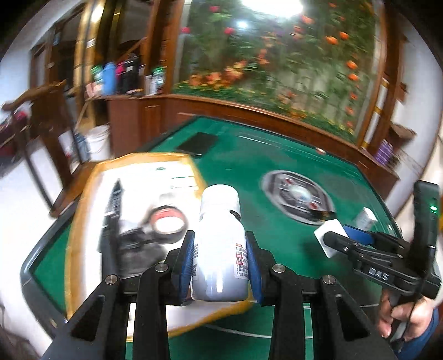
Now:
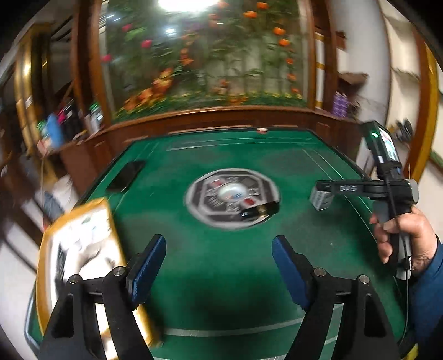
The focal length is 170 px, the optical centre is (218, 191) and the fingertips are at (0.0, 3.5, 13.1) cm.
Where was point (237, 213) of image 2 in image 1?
[305, 211]
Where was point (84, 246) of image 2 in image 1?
[158, 193]
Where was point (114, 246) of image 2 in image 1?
[196, 205]
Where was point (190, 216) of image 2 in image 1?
[267, 201]
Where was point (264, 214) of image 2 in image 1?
[324, 219]
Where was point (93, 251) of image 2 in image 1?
[166, 201]
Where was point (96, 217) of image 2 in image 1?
[176, 169]
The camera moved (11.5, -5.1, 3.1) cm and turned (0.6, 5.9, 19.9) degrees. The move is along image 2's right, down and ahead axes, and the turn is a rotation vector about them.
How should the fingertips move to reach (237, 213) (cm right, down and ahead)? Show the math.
Match in image 1: (305, 211)
Lens distortion: too large to triangulate
Depth by eye ≈ 30.2 cm
Right of the camera = (x − centre x) × depth / focal length = (237 − 218) × 30.2 / 170 = 3.4 cm
Down from the camera = (y − centre y) × depth / focal length = (213 − 191) × 30.2 / 170 = 3.9 cm
From the fingertips = (right, down, depth) − fingertips = (3.4, 3.9, 30.2) − (0.0, 3.5, 13.1) = (3.4, 0.4, 17.1) cm
If I closed now, would that point be between the fingertips? no
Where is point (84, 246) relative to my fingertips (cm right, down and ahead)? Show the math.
Match in image 1: (158, 193)
Lens distortion: too large to triangulate
Depth by eye ≈ 21.0 cm
Right of the camera ≈ -22.7 cm
Down from the camera ≈ 9.4 cm
From the fingertips = (right, down, depth) − fingertips = (-22.7, 9.4, 21.0) − (0.0, 3.5, 13.1) = (-22.7, 5.9, 7.9) cm
If I closed now, would that point be between the fingertips? no
